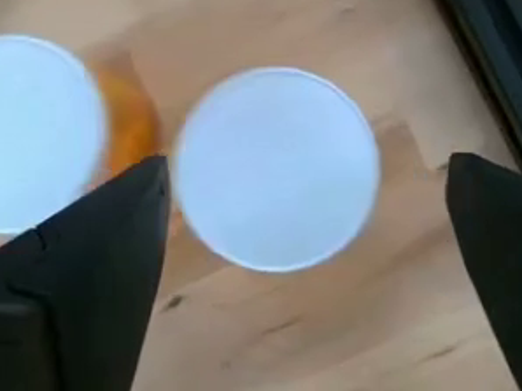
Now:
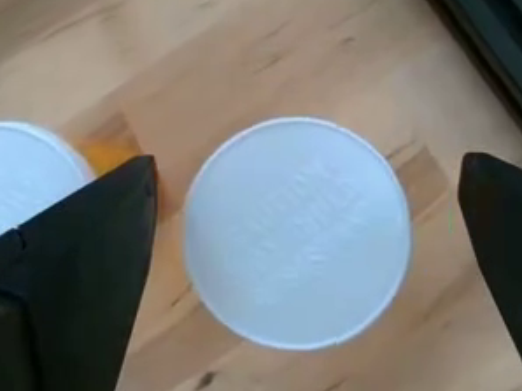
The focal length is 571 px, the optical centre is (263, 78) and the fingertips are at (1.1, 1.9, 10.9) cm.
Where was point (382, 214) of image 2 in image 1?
[355, 169]
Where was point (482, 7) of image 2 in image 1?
out of view
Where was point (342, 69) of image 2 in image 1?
[339, 35]
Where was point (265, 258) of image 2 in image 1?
[245, 187]
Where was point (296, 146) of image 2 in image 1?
[288, 97]
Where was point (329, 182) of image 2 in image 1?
[312, 133]
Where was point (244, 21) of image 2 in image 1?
out of view
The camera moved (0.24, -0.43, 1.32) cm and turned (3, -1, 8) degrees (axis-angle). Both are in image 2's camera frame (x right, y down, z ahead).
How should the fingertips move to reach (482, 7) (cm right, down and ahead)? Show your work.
Same point in image 1: out of view, so can't triangulate
Depth by eye ≈ 16.1 cm
Right of the camera = (x - centre x) × depth / focal length = (482 - 263) × 16.1 / 571 = 6.2 cm
Down from the camera = (y - centre y) × depth / focal length = (7 - 78) × 16.1 / 571 = -2.0 cm
Offset = (right, down, depth) - fingertips = (6.2, -2.0, 16.1) - (1.1, 1.9, 10.9) = (5.1, -3.9, 5.2) cm
Is that point where the fingertips would close? no
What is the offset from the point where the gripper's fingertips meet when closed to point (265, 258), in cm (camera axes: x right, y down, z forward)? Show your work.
Same point in image 1: (245, 187)
Lens distortion: small
With the camera's turn undone = (245, 187) rotated by (-3, 1, -8) degrees = (272, 219)
Disparity in y = 219 - 258 = -39 px
Pixels from centre = 219 - 78 = 141 px
Depth = (focal length × move down - pixels from centre × move ahead) / disparity = (571 × (-0.43) - 141 × 1.32) / (-39) = (-245.53 - 186.12) / (-39) = -431.65 / (-39) = 11.1 cm
Right of the camera = (x - centre x) × depth / focal length = (265 - 263) × 11.1 / 571 = 0.0 cm
Down from the camera = (y - centre y) × depth / focal length = (258 - 78) × 11.1 / 571 = 3.5 cm
Offset = (right, down, depth) - fingertips = (0.0, 3.5, 11.1) - (1.1, 1.9, 10.9) = (-1.1, 1.6, 0.2) cm
Is that point where the fingertips would close? maybe
